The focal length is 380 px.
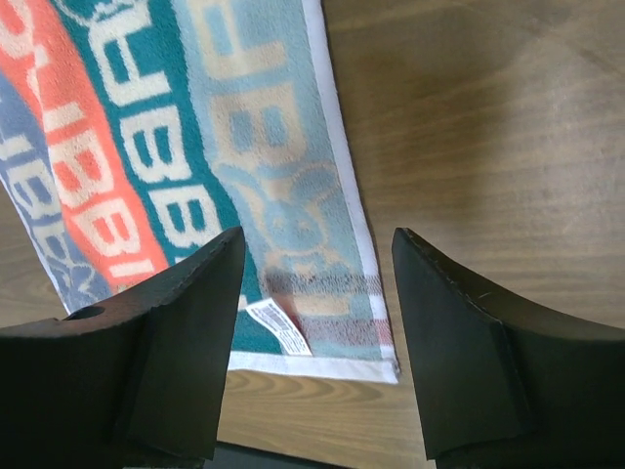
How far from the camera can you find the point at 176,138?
20.3cm

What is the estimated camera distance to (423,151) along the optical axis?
16.4 cm

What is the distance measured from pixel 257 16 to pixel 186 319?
0.458 ft

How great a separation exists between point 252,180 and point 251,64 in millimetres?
54

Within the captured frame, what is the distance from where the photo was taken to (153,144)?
20.9cm

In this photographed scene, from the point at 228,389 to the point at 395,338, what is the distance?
0.423 feet

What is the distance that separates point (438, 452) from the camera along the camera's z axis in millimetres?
101

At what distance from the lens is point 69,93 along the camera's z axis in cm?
21.7

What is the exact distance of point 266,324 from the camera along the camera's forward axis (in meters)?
0.221

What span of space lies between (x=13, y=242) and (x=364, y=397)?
28.7 centimetres

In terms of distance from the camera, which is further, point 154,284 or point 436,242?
point 436,242

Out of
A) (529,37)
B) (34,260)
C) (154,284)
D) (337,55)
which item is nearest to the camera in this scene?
(154,284)

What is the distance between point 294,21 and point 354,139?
0.185ft

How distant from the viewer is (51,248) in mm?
274

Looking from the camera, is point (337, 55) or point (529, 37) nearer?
point (529, 37)

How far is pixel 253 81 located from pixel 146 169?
8.5 cm

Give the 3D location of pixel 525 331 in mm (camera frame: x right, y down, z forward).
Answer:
(34, 18, 61)

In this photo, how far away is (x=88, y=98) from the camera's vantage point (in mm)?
215

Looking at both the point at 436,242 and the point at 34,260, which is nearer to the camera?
the point at 436,242

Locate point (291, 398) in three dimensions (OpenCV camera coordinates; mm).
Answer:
(-18, 109, 236)

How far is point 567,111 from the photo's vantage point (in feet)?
0.466

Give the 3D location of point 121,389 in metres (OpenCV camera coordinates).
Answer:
(-0.035, 0.029, 0.066)

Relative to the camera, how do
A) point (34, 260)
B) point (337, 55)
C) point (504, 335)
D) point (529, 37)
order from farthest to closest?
point (34, 260), point (337, 55), point (529, 37), point (504, 335)
